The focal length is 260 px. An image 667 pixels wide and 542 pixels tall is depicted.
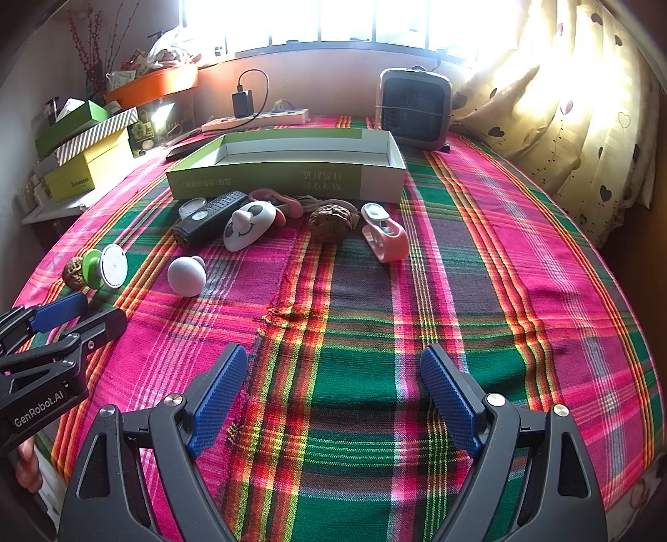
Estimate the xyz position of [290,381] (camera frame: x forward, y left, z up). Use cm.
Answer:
(11.2, 1.9, -4.7)

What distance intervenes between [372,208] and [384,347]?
0.325 ft

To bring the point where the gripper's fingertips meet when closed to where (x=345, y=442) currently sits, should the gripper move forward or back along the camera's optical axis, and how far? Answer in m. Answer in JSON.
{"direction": "back", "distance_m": 0.037}

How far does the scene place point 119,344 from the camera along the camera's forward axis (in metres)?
0.118

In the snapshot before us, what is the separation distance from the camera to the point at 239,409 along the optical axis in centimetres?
10.1

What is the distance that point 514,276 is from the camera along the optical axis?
6.32 inches

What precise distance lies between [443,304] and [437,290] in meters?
0.011

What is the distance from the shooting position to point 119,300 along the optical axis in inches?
5.65

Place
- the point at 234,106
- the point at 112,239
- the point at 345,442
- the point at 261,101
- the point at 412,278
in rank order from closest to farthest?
the point at 345,442
the point at 412,278
the point at 112,239
the point at 234,106
the point at 261,101

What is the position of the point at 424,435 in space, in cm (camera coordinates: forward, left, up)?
(9.2, -4.0, -6.7)

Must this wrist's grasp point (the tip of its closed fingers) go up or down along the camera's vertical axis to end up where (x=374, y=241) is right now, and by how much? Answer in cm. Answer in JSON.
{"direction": "up", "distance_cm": 6.2}

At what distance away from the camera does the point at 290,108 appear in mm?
541

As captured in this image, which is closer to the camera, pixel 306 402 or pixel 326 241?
pixel 306 402

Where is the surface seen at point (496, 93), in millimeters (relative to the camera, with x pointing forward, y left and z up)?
(383, -384, 434)

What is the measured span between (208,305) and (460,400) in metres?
0.140

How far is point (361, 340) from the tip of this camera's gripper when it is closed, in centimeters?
1.5

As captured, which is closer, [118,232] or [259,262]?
[259,262]

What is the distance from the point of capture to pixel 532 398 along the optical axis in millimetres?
96

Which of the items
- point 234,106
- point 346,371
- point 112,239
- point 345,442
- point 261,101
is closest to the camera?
point 345,442

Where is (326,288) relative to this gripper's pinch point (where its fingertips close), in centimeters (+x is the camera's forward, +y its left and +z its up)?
(2.4, 0.4, 3.1)

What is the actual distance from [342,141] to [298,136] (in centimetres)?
6.1

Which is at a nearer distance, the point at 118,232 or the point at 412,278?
the point at 412,278

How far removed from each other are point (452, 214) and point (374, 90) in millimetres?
525

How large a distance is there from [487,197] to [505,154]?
405 mm

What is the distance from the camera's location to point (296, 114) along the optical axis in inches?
18.41

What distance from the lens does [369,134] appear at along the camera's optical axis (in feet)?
0.987

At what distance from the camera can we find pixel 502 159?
15.58 inches
